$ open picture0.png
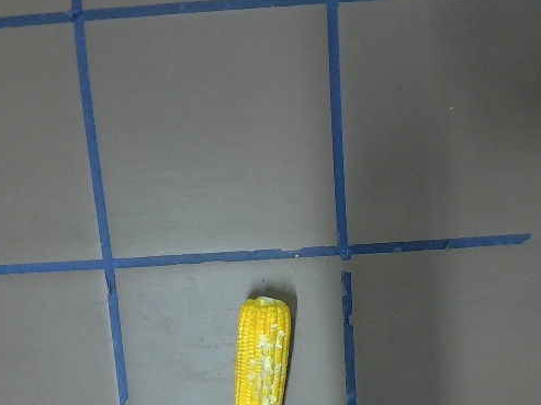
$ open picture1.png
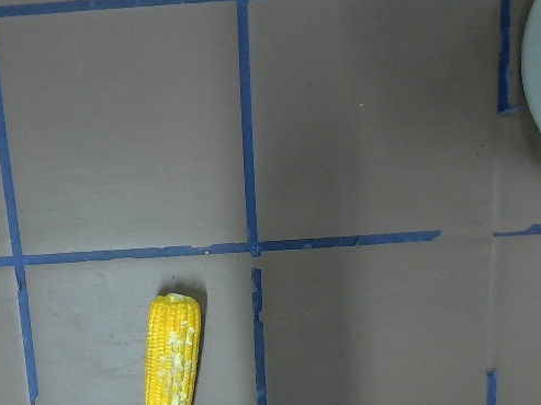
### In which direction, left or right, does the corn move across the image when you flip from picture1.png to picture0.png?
Right

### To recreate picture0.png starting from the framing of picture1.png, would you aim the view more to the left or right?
Left

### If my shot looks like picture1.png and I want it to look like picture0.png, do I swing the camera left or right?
Left

